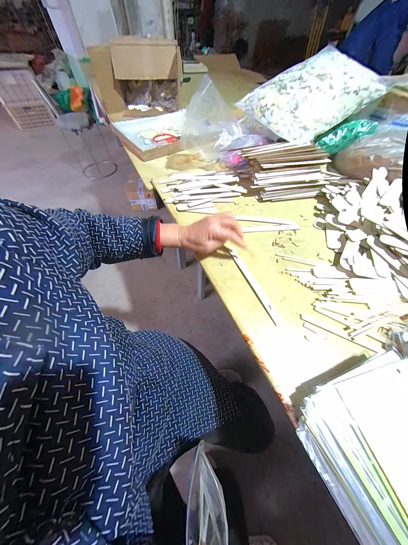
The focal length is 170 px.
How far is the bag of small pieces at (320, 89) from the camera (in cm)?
54.3
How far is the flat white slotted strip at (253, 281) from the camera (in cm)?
36.3
